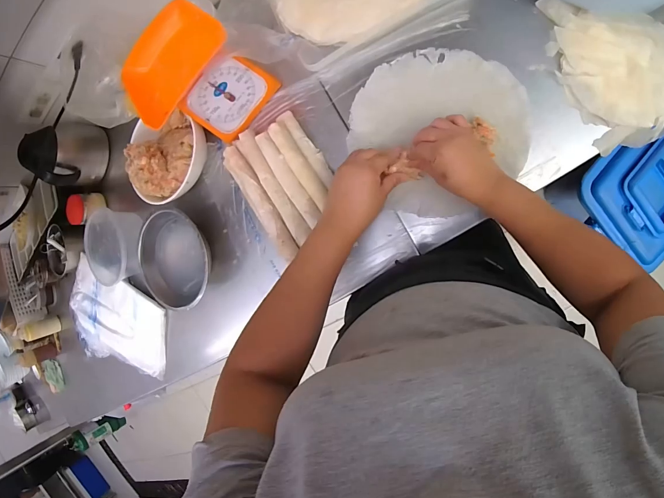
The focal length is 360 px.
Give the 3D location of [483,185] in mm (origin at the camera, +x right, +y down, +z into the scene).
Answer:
(168, -70, 368)

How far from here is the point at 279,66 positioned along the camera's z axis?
19.60 inches

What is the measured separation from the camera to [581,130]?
15.40 inches

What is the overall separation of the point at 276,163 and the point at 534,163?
36.4 cm

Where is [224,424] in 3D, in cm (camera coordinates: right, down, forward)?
(-10.7, 16.4, 29.8)

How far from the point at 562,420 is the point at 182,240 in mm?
597

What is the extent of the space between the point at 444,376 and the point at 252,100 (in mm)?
480

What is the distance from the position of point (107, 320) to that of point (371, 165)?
683mm

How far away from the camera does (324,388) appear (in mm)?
233

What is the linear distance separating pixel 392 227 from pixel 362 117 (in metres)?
0.164

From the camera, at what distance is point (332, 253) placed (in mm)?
404

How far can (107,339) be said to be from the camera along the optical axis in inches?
27.88

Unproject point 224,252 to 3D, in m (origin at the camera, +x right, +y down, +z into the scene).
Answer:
(-0.186, 0.007, 0.601)

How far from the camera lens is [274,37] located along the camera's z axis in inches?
17.39

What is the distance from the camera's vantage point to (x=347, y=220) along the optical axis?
16.28 inches

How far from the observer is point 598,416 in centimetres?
14.1

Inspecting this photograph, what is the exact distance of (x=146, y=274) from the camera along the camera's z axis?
606 mm

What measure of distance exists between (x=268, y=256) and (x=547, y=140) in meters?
0.457
